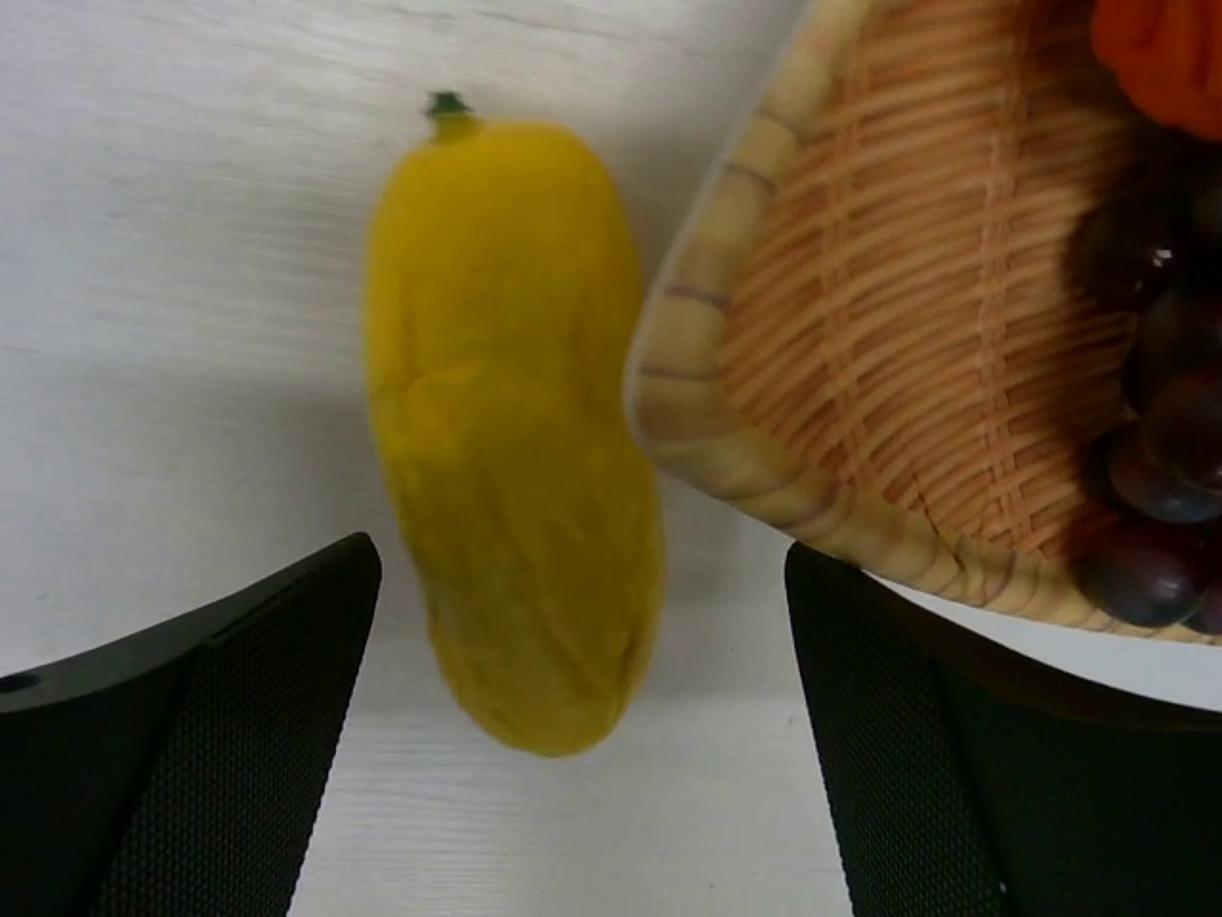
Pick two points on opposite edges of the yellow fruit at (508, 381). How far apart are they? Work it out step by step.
True span ≈ 11.0 cm
Opposite edges: (488, 123), (537, 751)
Apparent span = sqrt((537 - 488)^2 + (751 - 123)^2) = 630 px
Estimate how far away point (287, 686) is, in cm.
10.0
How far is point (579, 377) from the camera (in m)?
0.109
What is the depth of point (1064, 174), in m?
0.125
